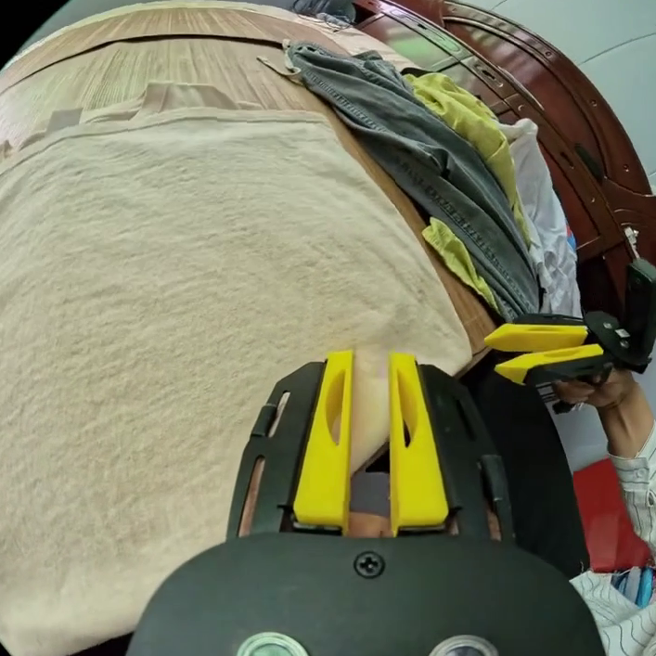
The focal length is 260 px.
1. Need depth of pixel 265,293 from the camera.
185 mm.
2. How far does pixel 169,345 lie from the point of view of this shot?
142 mm.
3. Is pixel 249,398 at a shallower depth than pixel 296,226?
Yes.
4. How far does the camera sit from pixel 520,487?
206 mm.
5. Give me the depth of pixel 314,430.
82 mm.
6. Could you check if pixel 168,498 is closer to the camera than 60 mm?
No.
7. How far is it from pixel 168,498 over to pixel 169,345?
85 mm.
